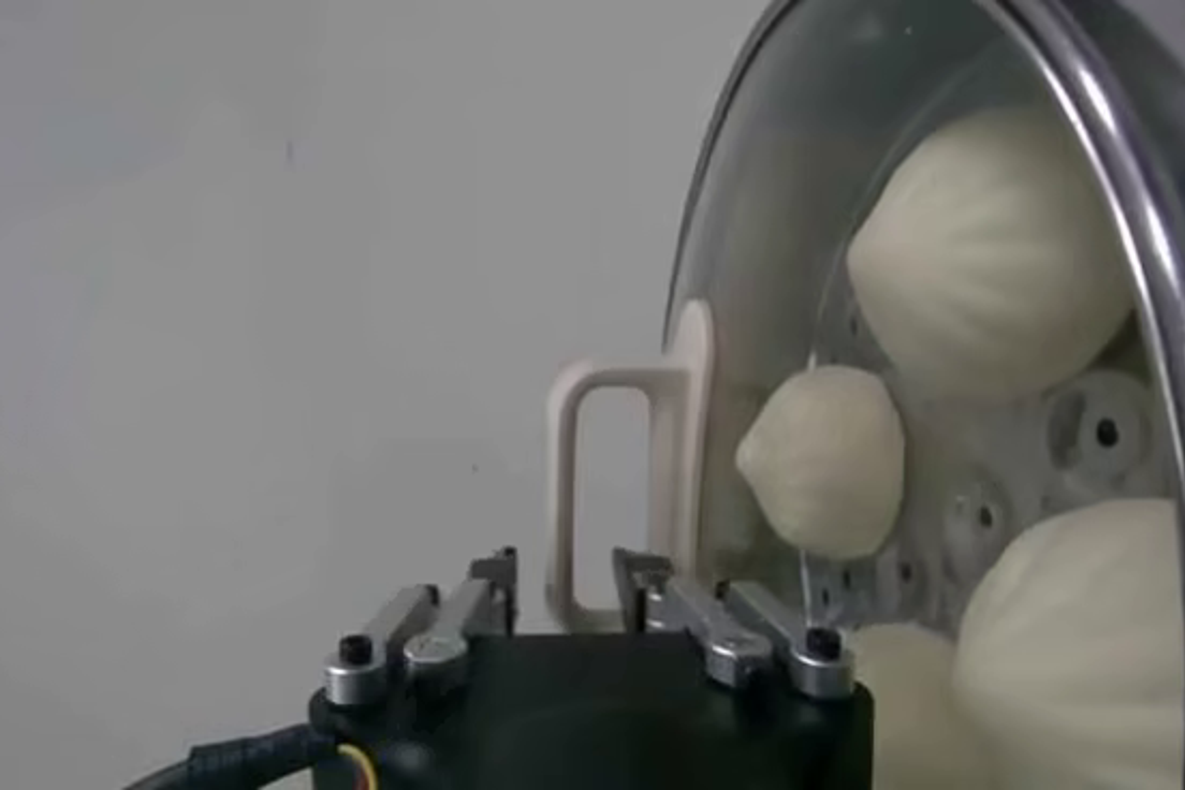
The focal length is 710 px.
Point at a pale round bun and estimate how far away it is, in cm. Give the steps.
Position in the image: (821, 447)
Opposite edges: (786, 382), (877, 546)
Size in the image = sqrt((877 - 786)**2 + (546 - 382)**2) = 188 px
Physical size ~ 7.1 cm
Distance = focal length * physical size / size in the image = 710 * 7.1 / 188 = 26.8 cm
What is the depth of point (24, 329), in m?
0.51
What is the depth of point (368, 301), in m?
0.51
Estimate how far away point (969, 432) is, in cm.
22.7
